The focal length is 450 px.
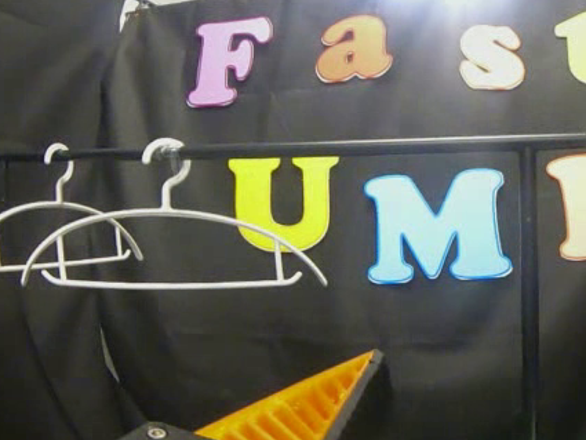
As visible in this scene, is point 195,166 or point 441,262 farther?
point 195,166

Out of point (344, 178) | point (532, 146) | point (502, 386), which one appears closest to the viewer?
point (532, 146)

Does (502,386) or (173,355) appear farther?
(173,355)

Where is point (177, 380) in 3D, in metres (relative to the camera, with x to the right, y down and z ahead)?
(-0.380, 0.504, 1.163)

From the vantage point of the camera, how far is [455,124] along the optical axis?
1025 mm

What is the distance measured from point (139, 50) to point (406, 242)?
1.119 m

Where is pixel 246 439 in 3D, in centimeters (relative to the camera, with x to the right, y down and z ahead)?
(-2.1, 6.7, 10.9)

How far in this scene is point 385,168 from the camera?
1.063 m

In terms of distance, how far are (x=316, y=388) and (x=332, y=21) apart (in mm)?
1293

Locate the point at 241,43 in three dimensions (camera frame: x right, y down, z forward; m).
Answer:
(-0.204, -0.603, 1.311)

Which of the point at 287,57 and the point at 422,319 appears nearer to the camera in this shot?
the point at 422,319

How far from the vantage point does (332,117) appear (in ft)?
3.808

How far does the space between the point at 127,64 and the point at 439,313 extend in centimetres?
127.4

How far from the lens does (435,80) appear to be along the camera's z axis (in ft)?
3.485

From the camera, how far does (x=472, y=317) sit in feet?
3.035

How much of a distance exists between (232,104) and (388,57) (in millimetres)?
491

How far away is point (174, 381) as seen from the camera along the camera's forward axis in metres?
1.164

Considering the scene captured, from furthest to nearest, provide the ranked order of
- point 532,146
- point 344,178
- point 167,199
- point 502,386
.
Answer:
point 344,178
point 502,386
point 167,199
point 532,146

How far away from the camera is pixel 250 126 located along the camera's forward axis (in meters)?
1.260

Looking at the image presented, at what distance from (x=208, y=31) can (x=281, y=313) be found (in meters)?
1.011

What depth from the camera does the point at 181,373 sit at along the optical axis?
1160 mm

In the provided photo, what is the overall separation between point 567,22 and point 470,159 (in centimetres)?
55.1

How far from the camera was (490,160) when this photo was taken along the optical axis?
96.5 centimetres
